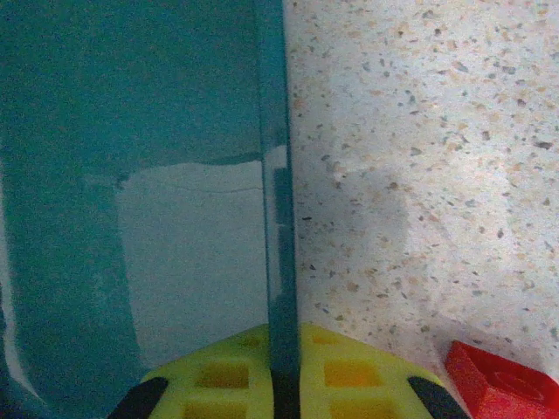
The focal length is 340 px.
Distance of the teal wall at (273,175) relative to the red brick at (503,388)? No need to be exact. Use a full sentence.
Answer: The actual distance between the red brick at (503,388) and the teal wall at (273,175) is close to 92 millimeters.
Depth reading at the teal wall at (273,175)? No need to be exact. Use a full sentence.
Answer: In camera coordinates, the teal wall at (273,175) has a depth of 70 millimeters.
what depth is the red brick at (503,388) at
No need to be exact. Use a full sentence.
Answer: The red brick at (503,388) lies at roughly 98 millimeters from the camera.
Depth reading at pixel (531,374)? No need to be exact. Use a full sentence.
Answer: The camera sees pixel (531,374) at a depth of 113 millimeters.
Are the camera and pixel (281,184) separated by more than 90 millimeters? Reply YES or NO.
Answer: NO
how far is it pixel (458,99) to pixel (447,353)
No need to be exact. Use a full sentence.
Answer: The distance separating pixel (458,99) and pixel (447,353) is roughly 91 millimeters.
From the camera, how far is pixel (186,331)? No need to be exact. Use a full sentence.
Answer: Seen from the camera, pixel (186,331) lies at a depth of 135 millimeters.
